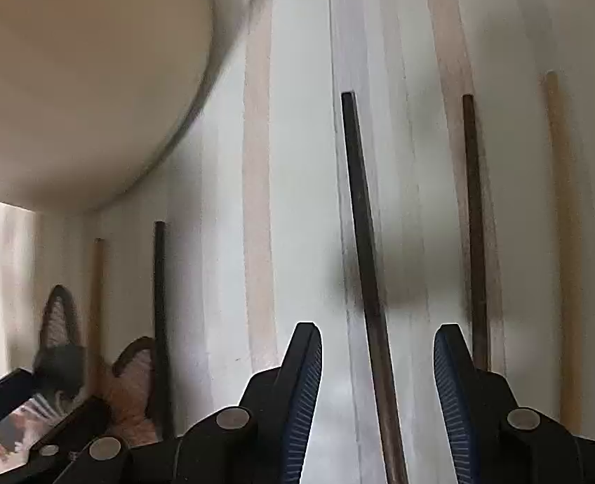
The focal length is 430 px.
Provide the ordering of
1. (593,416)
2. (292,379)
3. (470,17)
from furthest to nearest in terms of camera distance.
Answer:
(470,17)
(593,416)
(292,379)

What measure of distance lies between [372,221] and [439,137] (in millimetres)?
43

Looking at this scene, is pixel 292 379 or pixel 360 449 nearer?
pixel 292 379

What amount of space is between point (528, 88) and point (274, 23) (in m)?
0.121

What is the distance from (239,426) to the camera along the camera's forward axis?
3.06 inches

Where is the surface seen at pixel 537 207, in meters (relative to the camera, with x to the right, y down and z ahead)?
(0.092, -0.013, 0.149)

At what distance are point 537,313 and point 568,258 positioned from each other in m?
0.025

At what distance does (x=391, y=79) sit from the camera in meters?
0.170

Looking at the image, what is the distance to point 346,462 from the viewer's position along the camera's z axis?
16.0 cm

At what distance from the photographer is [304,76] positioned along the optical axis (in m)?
0.182

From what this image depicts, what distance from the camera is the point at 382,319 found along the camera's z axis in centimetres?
16.3

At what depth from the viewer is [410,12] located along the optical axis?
0.170 metres

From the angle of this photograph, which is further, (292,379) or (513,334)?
(513,334)

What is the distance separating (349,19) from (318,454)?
0.621 ft

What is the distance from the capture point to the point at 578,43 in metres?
0.145

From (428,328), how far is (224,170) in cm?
10.8

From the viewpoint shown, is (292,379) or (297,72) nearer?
(292,379)

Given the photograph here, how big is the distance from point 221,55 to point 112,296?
0.129 m

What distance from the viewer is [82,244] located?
0.214 meters

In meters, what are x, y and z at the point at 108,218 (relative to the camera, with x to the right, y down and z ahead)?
(-0.098, -0.011, 0.208)

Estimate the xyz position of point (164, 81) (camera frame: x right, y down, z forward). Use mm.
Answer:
(-62, -69, 178)

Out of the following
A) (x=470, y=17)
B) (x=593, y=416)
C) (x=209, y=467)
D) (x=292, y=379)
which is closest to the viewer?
(x=209, y=467)

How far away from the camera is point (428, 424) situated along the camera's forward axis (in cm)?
15.3
